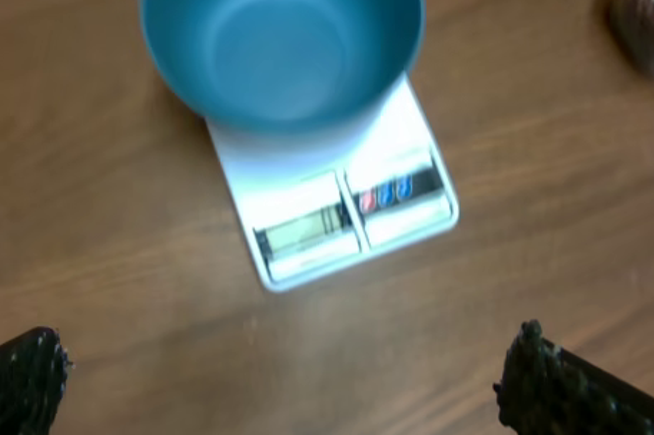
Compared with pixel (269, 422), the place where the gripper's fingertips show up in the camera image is higher.
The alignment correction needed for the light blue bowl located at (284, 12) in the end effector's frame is 0.5 centimetres left and 4.0 centimetres up.
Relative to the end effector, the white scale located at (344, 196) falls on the right.
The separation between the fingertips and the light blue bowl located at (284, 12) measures 29.4 centimetres.
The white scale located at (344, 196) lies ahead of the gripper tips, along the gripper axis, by 22.6 centimetres.
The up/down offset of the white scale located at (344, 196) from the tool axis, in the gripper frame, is 7.7 centimetres down.
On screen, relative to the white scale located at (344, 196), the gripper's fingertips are lower.
